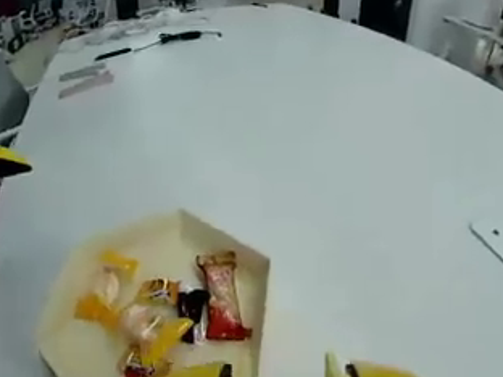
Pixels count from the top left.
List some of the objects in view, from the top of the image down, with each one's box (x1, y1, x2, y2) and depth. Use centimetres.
- red candy bar: [197, 251, 252, 340], 25.6 cm
- brown wrapped snack: [135, 279, 181, 306], 27.5 cm
- yellow wrapped candy: [140, 317, 193, 367], 23.6 cm

